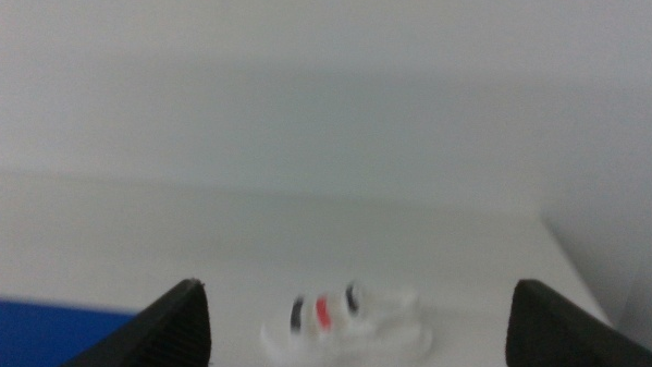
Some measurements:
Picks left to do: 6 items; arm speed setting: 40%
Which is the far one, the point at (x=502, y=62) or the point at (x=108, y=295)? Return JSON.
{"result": "point at (x=502, y=62)"}
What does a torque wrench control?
How tightly a bolt is turned
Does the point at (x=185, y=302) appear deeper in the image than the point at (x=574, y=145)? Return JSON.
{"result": false}
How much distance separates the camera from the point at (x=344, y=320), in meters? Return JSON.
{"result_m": 0.382}
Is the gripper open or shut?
The gripper is open, with its fingers apart.
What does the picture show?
A blurry view past two dark gripper fingers of a soft-looking white item with black and red marks on a pale surface, with something blue at the left edge.
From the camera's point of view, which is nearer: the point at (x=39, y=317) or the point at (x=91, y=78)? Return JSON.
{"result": "point at (x=39, y=317)"}
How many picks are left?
There are 6 items left to pick.
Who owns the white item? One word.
Unknown
